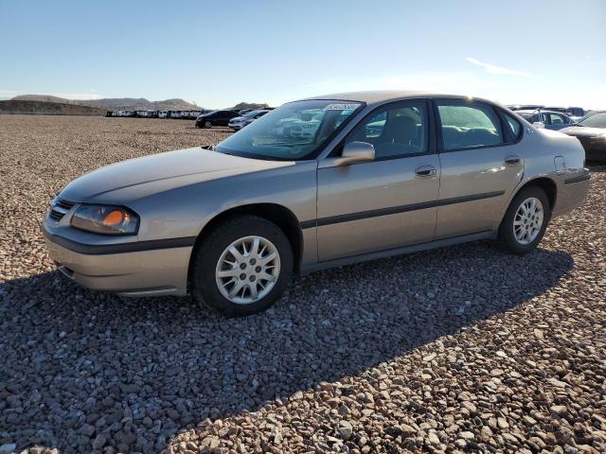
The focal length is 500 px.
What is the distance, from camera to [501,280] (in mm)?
4387

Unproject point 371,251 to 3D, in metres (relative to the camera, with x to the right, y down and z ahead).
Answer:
(0.56, 0.20, 4.06)

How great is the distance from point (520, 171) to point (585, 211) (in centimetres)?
308

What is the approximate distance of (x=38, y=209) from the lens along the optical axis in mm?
6430

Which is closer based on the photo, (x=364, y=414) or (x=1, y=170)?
(x=364, y=414)

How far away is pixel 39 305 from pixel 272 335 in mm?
1744

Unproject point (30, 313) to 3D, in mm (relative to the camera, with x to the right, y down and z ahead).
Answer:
(-1922, 612, 3496)

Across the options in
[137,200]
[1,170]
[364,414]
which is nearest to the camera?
[364,414]

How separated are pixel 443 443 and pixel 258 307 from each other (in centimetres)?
166

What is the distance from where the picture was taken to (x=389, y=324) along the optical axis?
3521mm

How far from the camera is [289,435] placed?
237cm

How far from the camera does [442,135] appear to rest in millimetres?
4316

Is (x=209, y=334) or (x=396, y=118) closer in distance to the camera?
(x=209, y=334)

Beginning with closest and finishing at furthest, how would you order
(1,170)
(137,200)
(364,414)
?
1. (364,414)
2. (137,200)
3. (1,170)

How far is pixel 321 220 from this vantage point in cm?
369

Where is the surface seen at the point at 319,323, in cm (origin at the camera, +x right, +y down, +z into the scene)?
(12, 68, 352)

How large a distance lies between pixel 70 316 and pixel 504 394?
2.85 metres

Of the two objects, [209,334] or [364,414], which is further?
[209,334]

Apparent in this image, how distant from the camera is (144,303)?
12.2 feet

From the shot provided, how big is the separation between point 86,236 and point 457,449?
2495 millimetres

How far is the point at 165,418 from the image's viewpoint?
8.06 feet

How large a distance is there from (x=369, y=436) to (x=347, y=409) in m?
0.22

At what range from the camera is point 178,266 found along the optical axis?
10.7 feet
